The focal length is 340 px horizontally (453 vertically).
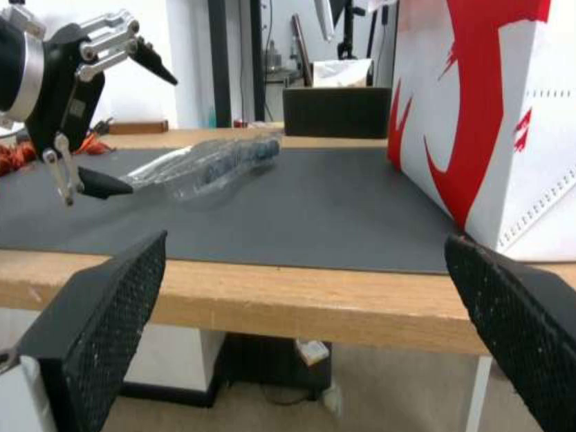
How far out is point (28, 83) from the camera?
0.922ft

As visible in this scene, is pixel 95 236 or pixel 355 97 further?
pixel 355 97

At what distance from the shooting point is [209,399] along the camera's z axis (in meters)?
1.158

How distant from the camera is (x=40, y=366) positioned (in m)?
0.064

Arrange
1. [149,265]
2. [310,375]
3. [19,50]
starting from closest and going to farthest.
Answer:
[149,265] < [19,50] < [310,375]

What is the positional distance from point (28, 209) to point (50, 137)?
0.499 ft

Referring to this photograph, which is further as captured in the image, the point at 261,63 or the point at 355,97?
the point at 261,63

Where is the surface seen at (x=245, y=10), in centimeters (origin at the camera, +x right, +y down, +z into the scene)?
(-16.7, -59.6, 131.4)

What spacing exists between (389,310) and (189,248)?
0.589 feet

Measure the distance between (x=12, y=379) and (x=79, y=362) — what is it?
1.1cm

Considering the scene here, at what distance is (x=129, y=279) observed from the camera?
0.300ft

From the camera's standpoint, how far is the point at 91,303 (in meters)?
0.078

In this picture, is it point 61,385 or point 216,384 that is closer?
point 61,385

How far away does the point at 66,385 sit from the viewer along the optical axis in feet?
0.213

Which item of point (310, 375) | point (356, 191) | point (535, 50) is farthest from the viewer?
point (310, 375)

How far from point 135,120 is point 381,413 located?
102.9 centimetres

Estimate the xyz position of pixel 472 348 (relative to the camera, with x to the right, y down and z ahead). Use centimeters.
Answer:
(11.8, 6.4, 21.6)

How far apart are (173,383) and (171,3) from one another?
92.0 cm

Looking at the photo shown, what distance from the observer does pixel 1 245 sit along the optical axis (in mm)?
322

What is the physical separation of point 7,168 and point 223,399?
2.868 ft

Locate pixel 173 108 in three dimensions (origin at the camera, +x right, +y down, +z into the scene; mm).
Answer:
(-312, -219, 913)

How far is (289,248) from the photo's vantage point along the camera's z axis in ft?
0.984

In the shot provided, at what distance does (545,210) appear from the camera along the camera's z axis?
251 millimetres
